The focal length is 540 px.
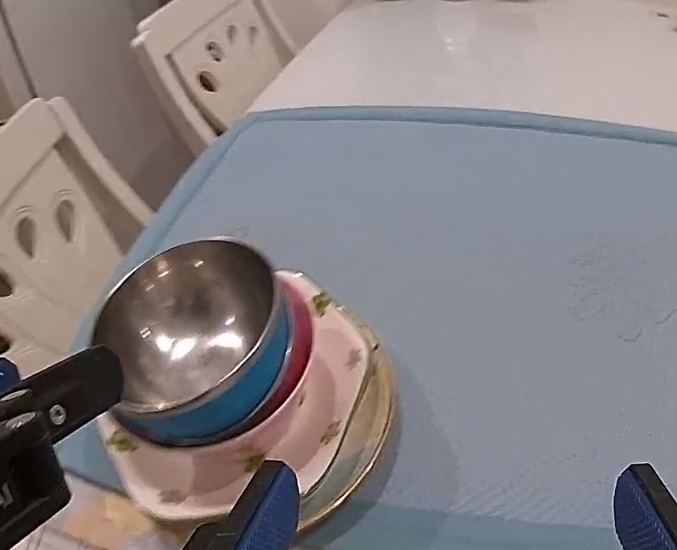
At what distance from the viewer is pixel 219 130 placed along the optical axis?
2.642 ft

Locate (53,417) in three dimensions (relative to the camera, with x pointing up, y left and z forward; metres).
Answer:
(-0.033, 0.075, 0.122)

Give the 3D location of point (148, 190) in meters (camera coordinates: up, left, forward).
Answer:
(0.225, 0.503, 1.358)

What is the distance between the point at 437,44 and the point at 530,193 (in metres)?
0.43

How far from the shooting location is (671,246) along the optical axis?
1.332 feet

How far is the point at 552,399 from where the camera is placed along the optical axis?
333 millimetres

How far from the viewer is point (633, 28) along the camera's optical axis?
79.5 centimetres

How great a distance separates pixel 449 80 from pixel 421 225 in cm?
32.0

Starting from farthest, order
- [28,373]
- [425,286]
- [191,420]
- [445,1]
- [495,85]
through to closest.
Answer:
[445,1] → [495,85] → [28,373] → [425,286] → [191,420]

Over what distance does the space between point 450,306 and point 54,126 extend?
49.2 centimetres

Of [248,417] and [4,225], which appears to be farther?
[4,225]

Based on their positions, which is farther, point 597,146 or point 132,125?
point 132,125

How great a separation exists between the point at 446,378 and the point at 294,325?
0.13m

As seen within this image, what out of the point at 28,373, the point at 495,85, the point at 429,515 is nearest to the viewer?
the point at 429,515

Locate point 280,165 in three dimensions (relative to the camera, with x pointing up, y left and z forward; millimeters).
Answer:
(119, 66, 585)

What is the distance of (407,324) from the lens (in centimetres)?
40.3

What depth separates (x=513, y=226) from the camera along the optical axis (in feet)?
1.50

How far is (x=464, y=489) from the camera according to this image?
30.4 cm

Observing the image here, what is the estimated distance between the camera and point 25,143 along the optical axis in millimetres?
524

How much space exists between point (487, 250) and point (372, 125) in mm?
247

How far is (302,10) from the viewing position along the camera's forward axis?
1.00 m

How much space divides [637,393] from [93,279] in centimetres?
56.9

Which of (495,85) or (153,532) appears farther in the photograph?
(495,85)
